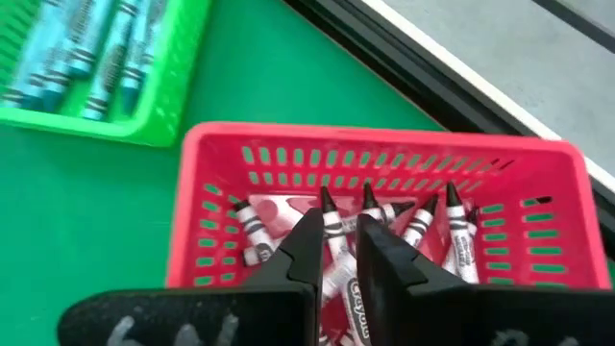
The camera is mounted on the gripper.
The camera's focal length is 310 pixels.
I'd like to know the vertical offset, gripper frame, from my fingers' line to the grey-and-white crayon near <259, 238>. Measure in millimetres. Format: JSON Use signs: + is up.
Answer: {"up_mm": -24}
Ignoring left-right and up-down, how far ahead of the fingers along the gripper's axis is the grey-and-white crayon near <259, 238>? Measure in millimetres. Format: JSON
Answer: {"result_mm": 31}
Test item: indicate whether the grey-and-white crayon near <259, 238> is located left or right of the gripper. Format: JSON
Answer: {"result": "left"}
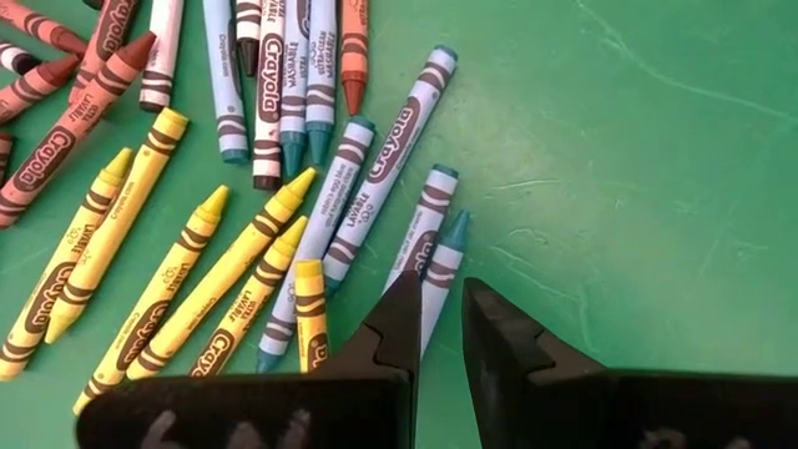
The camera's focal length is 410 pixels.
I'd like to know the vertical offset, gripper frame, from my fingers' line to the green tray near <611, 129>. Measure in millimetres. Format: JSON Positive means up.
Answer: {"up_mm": 41}
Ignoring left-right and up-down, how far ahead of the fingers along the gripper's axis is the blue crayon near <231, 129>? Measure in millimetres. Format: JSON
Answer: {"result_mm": 37}
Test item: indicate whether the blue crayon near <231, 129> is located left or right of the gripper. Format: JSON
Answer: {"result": "left"}
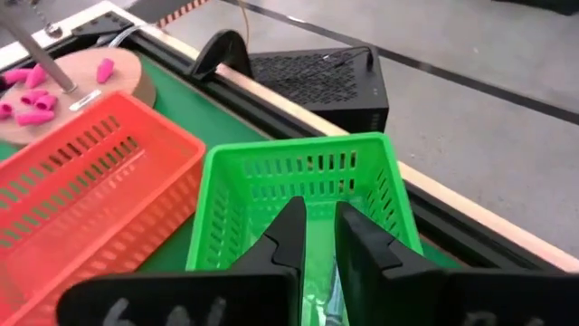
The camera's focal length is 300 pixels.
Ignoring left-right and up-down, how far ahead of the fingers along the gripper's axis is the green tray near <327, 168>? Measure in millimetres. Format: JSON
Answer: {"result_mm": 87}
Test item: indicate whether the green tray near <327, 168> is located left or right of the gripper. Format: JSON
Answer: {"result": "right"}
